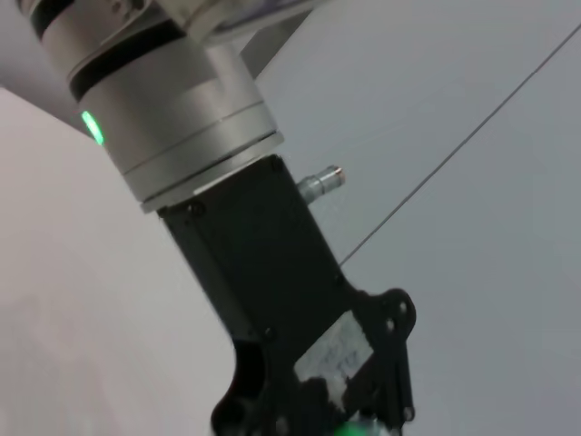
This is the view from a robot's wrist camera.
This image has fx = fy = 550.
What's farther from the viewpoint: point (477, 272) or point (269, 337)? Point (477, 272)
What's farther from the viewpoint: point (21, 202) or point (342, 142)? Point (342, 142)
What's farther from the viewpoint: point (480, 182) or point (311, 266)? Point (480, 182)
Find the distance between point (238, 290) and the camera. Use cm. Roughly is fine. 16 centimetres
